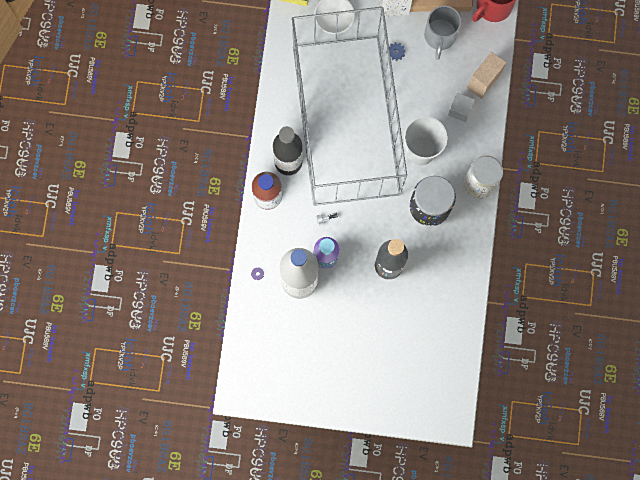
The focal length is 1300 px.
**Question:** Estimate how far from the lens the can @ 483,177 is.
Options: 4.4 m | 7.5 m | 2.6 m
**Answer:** 2.6 m

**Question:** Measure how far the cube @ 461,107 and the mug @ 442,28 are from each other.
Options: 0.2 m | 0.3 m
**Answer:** 0.2 m

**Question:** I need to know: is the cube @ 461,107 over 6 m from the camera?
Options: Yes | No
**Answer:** No

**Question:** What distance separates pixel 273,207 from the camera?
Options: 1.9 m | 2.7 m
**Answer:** 2.7 m

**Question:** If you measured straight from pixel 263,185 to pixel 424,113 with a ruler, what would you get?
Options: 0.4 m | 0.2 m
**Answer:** 0.4 m

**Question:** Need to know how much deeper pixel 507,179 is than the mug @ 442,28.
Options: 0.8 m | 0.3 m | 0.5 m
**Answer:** 0.8 m

